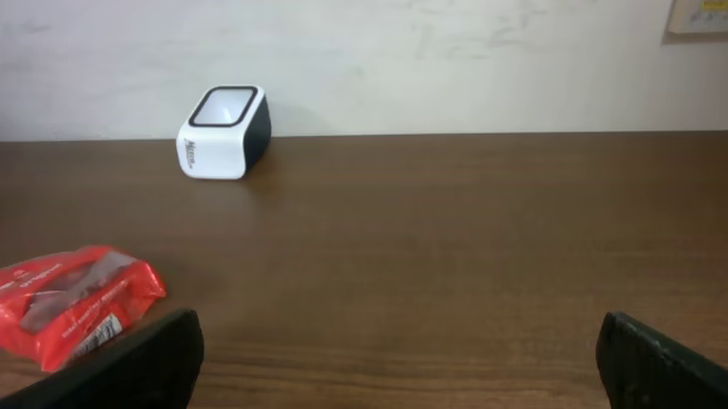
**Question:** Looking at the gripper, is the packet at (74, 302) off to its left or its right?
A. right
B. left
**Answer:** B. left

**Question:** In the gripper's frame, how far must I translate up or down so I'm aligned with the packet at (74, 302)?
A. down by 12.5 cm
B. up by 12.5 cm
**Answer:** A. down by 12.5 cm

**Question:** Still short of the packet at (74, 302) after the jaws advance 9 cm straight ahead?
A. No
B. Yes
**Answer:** B. Yes

